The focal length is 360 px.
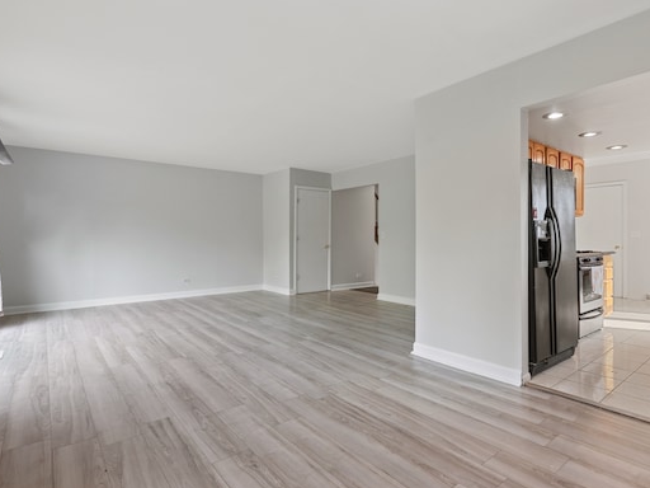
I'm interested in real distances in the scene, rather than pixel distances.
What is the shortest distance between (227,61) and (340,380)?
263 centimetres

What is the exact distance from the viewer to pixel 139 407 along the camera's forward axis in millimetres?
2367

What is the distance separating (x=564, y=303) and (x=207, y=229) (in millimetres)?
5910

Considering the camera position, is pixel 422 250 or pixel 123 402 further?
pixel 422 250

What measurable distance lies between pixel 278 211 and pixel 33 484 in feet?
19.4

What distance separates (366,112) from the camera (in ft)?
12.8

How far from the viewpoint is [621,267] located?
605 cm

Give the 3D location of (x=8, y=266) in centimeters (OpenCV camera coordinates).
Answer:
(-464, 33, 526)

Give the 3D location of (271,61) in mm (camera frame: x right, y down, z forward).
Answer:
(-417, -1408, 2770)

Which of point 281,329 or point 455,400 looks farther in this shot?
point 281,329

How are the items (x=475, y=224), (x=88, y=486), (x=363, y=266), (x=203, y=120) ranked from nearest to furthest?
(x=88, y=486), (x=475, y=224), (x=203, y=120), (x=363, y=266)

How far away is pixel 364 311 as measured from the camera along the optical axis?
5441 mm

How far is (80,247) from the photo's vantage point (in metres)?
5.77

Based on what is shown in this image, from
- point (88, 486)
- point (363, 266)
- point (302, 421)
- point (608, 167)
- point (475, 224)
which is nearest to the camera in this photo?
point (88, 486)

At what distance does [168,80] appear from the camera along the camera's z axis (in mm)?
3108

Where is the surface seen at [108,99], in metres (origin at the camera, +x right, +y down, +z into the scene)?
(-2.13, -1.42, 3.54)

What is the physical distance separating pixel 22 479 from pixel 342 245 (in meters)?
6.47

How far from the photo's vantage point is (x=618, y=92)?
2.62 m

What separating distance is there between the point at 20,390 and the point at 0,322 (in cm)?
298

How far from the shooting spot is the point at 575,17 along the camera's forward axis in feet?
7.14

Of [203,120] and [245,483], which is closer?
[245,483]

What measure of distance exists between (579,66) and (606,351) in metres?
2.68

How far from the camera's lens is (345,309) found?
18.5ft
